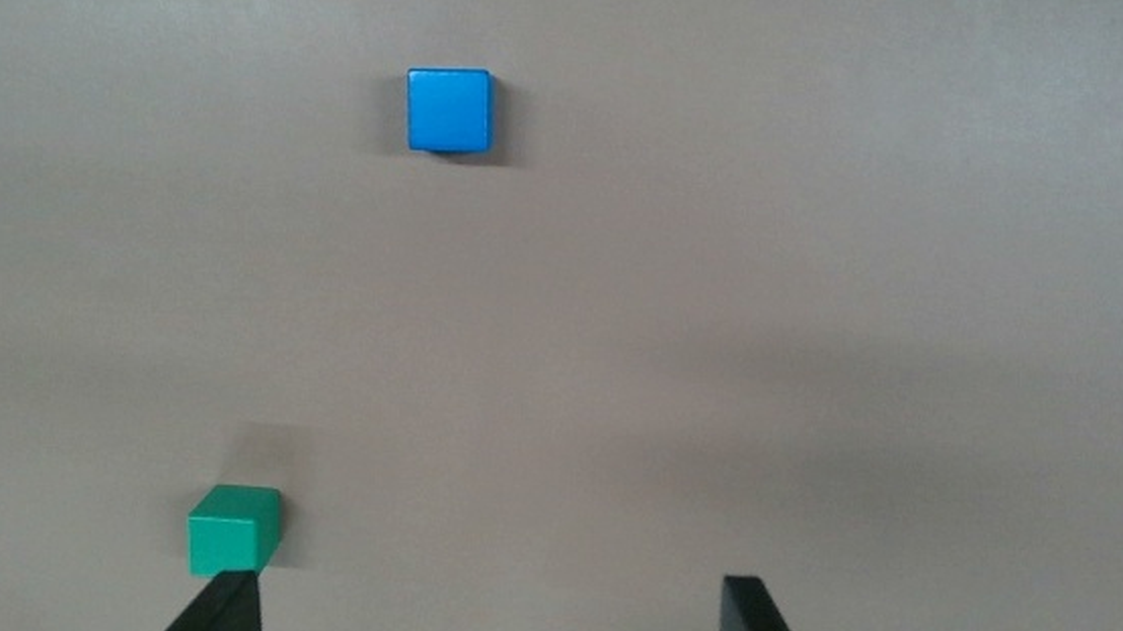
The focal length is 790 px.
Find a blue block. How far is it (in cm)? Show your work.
Pixel: (448, 98)
Edge pixels: (451, 69), (451, 153)
Apparent size = 153 − 69 = 84 px
Real size ≈ 5.2 cm
Depth = focal length × real size / apparent size = 790 × 5.2 / 84 = 48.9 cm
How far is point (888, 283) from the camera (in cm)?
56.2
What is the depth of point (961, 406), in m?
0.58
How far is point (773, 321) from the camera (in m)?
0.57
